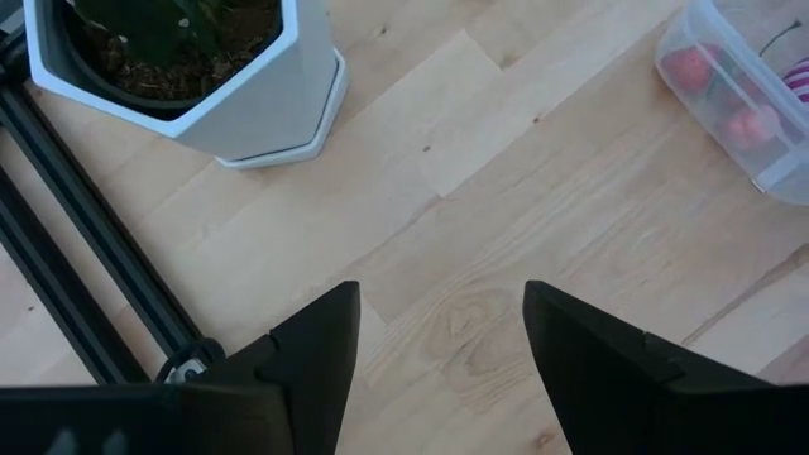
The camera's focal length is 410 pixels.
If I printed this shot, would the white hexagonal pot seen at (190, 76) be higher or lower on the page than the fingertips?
Higher

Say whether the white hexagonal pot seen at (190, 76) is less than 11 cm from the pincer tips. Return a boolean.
False

